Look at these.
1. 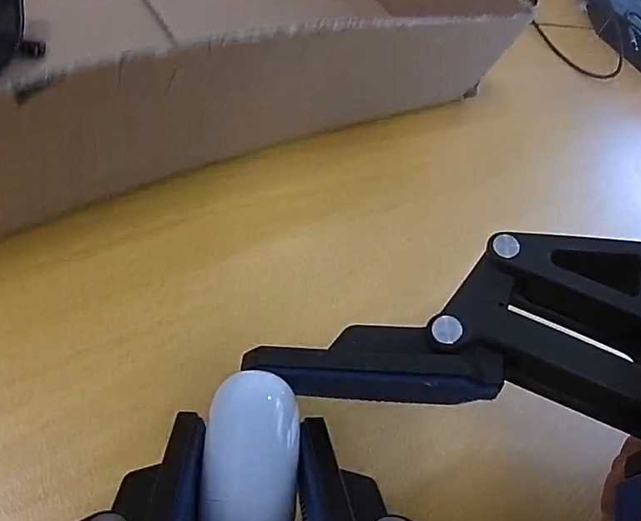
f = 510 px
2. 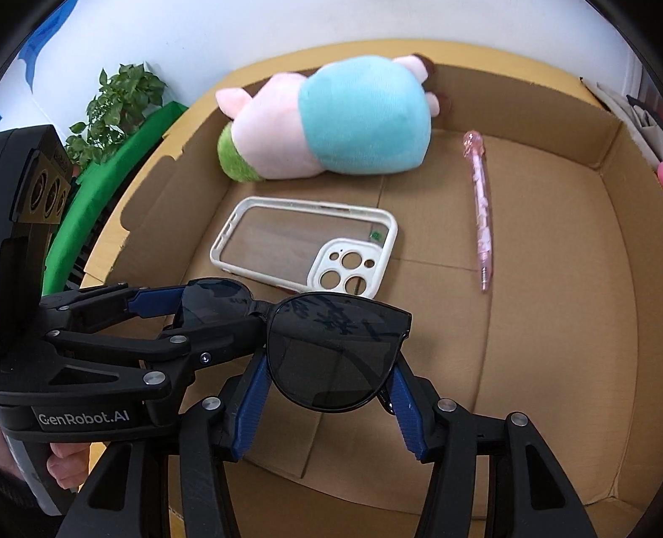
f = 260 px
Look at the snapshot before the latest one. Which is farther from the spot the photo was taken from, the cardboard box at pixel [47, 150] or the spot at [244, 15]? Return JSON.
{"result": "spot at [244, 15]"}

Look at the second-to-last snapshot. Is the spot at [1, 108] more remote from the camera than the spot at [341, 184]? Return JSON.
{"result": false}

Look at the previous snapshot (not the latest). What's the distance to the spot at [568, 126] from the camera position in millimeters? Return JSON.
{"result_mm": 365}

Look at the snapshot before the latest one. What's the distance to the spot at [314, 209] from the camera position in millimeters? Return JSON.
{"result_mm": 223}

